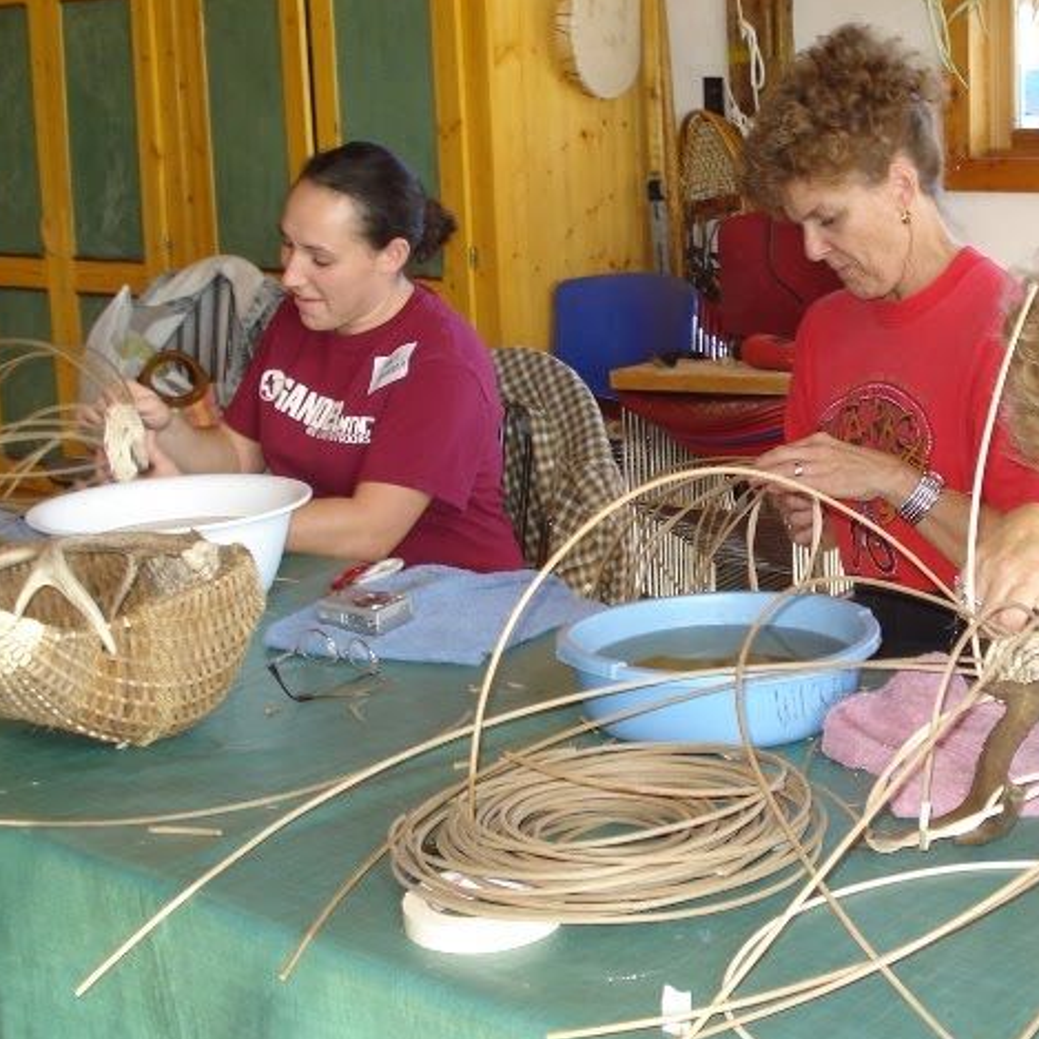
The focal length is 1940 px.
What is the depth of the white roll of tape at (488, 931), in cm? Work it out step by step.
Edge pixels: (400, 900), (554, 933)
Physical span: about 11.3 cm
Span in pixels = sqrt((554 - 400)^2 + (933 - 900)^2) = 157 px
Depth = focal length * physical span / span in pixels = 1940 * 11.3 / 157 = 139.6 cm
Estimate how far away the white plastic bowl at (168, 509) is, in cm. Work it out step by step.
Edge pixels: (31, 507), (279, 568)
Physical span: about 31.9 cm
Span in pixels = sqrt((279 - 31)^2 + (568 - 507)^2) = 255 px
Depth = focal length * physical span / span in pixels = 1940 * 31.9 / 255 = 242.7 cm
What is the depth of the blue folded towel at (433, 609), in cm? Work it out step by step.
Edge pixels: (284, 616), (585, 616)
Physical span: about 34.6 cm
Span in pixels = 585 - 284 = 301 px
Depth = focal length * physical span / span in pixels = 1940 * 34.6 / 301 = 223.0 cm
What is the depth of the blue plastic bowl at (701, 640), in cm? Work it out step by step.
Edge pixels: (557, 651), (877, 651)
Physical span: about 29.3 cm
Span in pixels = 877 - 557 = 320 px
Depth = focal length * physical span / span in pixels = 1940 * 29.3 / 320 = 177.6 cm
